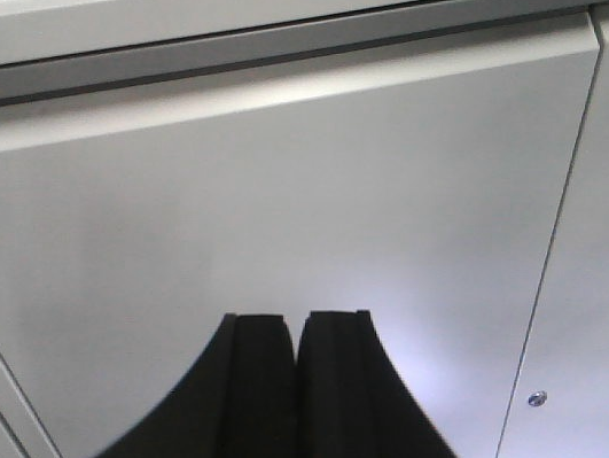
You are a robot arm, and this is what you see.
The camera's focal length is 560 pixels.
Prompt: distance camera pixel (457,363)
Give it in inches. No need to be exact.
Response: The camera is 21 inches from pixel (457,363).

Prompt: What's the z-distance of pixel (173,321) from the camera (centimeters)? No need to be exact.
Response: Around 41 centimeters.

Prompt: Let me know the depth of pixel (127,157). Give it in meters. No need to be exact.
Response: Pixel (127,157) sits about 0.32 meters away.

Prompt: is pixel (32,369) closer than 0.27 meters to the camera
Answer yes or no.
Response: no

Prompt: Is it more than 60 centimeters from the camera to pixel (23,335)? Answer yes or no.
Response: no

